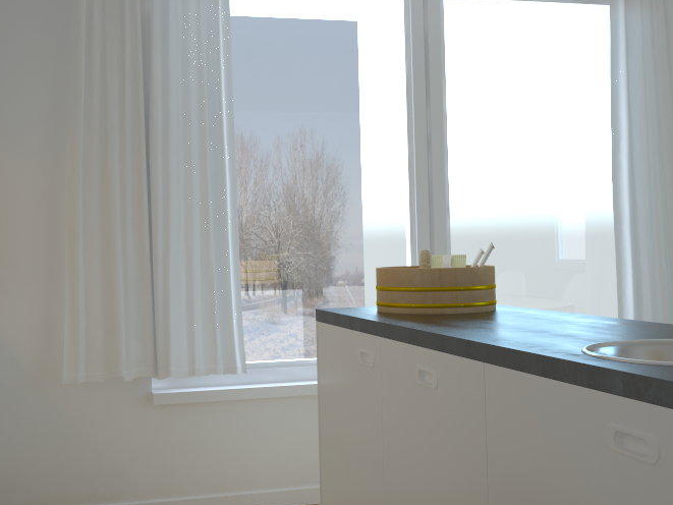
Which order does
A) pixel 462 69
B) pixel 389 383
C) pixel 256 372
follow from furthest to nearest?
1. pixel 462 69
2. pixel 256 372
3. pixel 389 383

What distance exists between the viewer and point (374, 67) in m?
4.32

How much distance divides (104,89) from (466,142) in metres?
1.78

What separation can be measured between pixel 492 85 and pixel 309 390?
1.76 m

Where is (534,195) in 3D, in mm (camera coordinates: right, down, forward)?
(984, -285, 4590)

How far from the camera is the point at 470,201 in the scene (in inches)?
176

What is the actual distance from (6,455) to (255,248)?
1392mm

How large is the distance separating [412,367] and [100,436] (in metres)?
2.02

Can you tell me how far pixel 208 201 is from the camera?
12.7 ft

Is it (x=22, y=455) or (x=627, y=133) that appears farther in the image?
(x=627, y=133)

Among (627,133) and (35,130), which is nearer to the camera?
(35,130)

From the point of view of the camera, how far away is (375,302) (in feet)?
14.2

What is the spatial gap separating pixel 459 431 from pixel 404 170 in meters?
2.46

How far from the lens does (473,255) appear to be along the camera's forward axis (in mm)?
4485

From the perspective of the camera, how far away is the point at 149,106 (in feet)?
12.7

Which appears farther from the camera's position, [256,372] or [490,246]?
[256,372]

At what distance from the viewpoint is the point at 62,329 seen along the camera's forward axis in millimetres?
3780

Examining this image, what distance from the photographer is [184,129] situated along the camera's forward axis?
3.87 metres

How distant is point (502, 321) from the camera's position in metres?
2.45

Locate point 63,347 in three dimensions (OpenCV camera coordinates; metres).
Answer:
(-1.16, 0.41, 3.78)

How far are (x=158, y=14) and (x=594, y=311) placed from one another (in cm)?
261

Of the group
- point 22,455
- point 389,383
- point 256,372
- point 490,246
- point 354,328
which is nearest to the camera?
point 389,383

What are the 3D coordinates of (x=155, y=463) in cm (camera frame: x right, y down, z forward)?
(-79, 92, 390)
